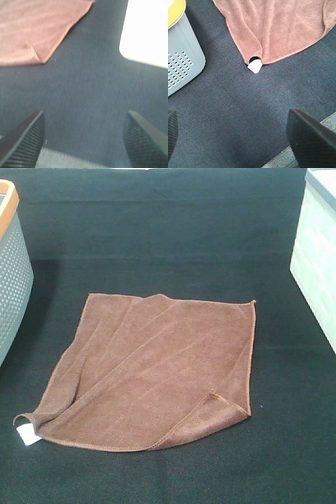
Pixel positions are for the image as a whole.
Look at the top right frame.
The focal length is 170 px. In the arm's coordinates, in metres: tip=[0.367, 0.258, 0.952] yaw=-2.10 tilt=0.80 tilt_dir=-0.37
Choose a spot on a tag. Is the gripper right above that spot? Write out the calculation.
Tag: pixel (254, 66)
Spot straight below the gripper: (247, 142)
Error right in the image ≈ 0.019 m
Error up in the image ≈ 0.154 m
Image right, in the arm's axes = (cos(yaw), sin(yaw)) = (cos(-2.10), sin(-2.10)) = (-0.505, -0.863)
Image up, in the arm's axes = (-sin(yaw), cos(yaw)) = (0.863, -0.505)
Move = error right * image right + error up * image up = 0.019 * (-0.505, -0.863) + 0.154 * (0.863, -0.505) = (0.123, -0.094) m
Target = tip + move = (0.367, 0.258) + (0.123, -0.094) = (0.490, 0.164) m
Length of the move = sqrt(0.123^2 + (-0.094)^2) = 0.155 m
Lined up (within 0.02 m)? 0.155 >= 0.02, so no
